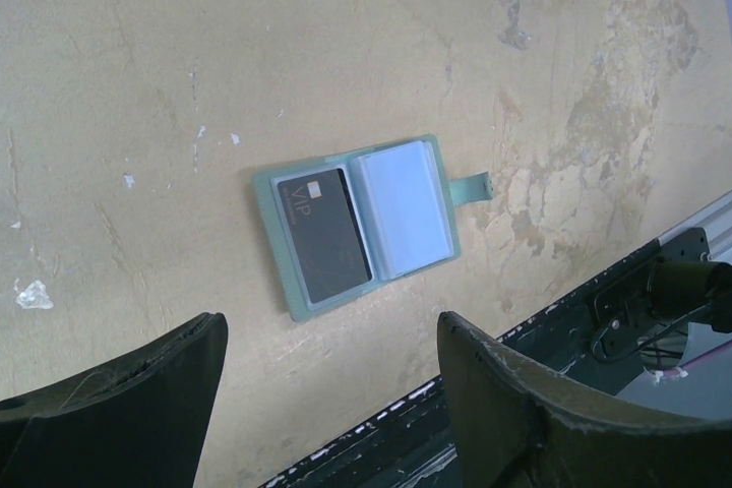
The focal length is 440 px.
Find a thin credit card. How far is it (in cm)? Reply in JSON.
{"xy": [315, 193], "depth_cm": 30.1}
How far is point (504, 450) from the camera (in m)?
0.09
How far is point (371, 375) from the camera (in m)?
0.34
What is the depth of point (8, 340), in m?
0.24
